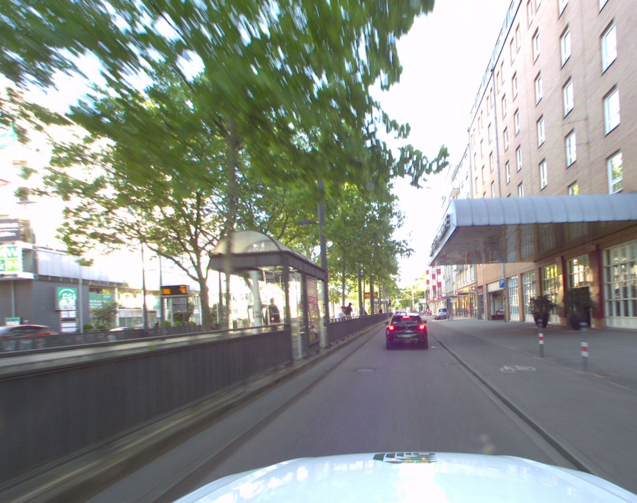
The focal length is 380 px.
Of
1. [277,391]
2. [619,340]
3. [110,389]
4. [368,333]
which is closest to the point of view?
[110,389]

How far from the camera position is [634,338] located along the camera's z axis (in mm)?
10984

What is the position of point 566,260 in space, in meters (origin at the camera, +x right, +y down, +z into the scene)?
(14.15, 0.36, 19.49)

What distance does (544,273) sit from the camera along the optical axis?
75.9 ft

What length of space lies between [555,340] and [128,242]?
109 ft

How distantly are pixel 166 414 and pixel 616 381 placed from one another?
7.12 meters

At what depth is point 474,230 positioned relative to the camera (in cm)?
1405

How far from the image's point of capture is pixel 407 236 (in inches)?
767

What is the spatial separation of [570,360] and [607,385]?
2.91m

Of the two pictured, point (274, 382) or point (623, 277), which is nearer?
point (274, 382)

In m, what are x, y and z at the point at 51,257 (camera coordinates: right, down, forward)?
(-28.58, 1.23, 50.01)

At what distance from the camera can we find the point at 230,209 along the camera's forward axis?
7.35 m

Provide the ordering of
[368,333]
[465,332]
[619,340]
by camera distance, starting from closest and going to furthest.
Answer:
[619,340] < [465,332] < [368,333]

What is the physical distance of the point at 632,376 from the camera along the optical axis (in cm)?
596

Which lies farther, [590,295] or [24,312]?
[24,312]

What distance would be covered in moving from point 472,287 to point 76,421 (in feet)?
149

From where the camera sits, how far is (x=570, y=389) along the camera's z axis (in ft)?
18.3

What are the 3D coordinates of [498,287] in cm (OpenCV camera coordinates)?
(1737, 325, 3384)

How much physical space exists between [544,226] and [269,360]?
38.1ft

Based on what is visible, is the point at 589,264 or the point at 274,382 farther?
the point at 589,264

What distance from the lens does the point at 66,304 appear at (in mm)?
42525

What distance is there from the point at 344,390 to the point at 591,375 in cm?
503

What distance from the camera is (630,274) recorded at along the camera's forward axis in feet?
50.2
